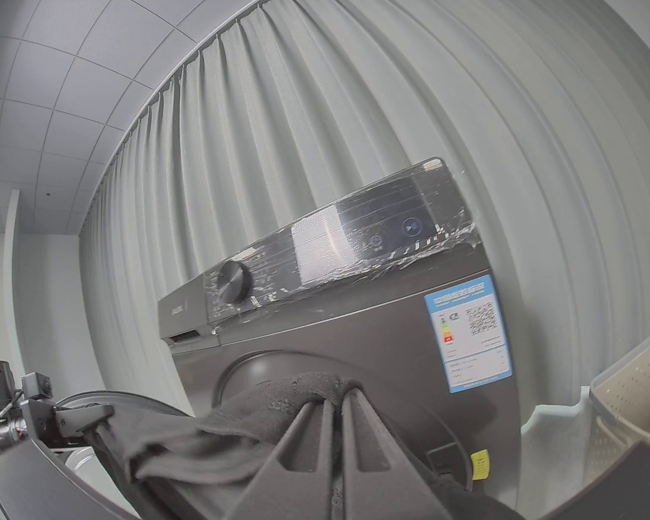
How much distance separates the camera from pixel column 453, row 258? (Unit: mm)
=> 189 mm
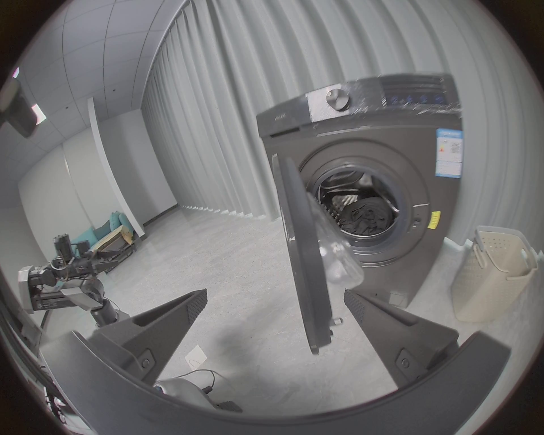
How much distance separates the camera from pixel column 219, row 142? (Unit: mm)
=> 1362 mm
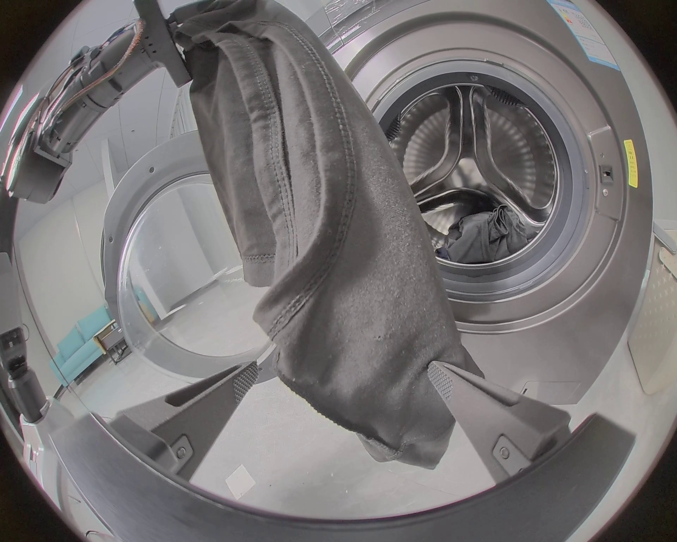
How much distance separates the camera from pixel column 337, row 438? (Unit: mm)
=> 359 mm
